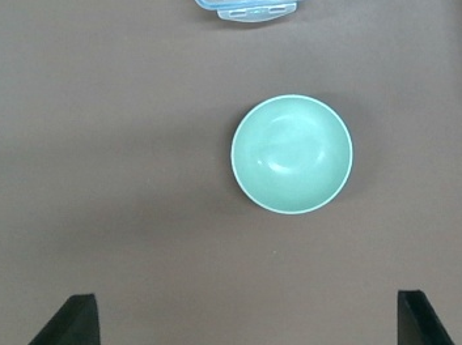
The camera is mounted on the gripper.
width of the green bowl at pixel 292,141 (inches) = 5
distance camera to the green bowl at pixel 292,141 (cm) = 61
